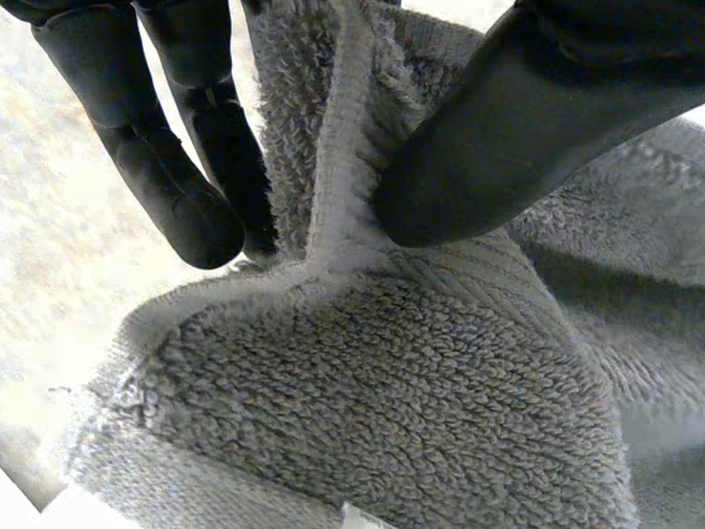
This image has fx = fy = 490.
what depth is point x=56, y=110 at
0.574 metres.
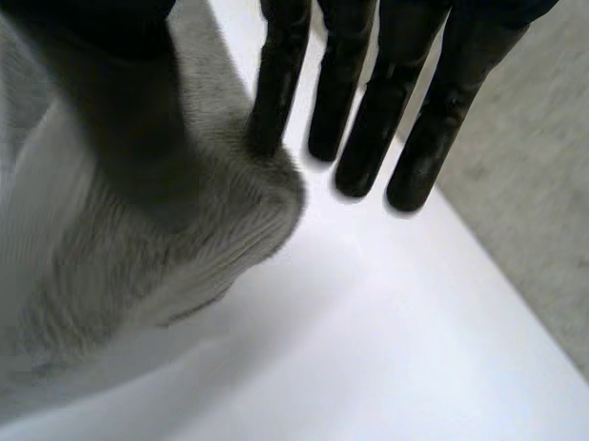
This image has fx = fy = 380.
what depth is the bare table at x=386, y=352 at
0.431 metres.
